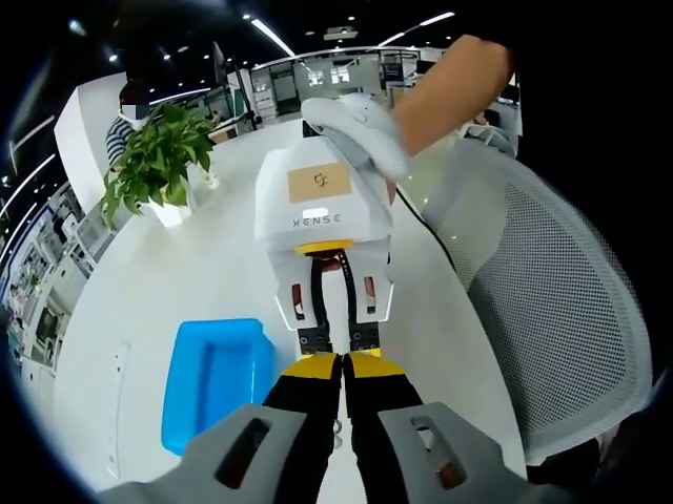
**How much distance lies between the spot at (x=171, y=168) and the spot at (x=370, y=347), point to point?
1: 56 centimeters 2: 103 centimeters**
1

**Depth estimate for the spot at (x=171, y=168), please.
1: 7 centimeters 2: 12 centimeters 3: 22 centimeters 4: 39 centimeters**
4

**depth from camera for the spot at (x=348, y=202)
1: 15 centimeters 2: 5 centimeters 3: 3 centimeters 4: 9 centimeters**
4

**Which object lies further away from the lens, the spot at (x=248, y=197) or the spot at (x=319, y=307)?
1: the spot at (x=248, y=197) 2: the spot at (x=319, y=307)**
1

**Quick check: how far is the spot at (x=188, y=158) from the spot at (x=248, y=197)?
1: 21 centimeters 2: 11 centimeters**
1

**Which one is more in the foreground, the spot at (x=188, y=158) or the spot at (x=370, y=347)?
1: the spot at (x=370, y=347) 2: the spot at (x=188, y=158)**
1

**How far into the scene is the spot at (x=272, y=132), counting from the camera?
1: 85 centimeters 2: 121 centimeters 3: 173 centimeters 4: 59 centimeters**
2

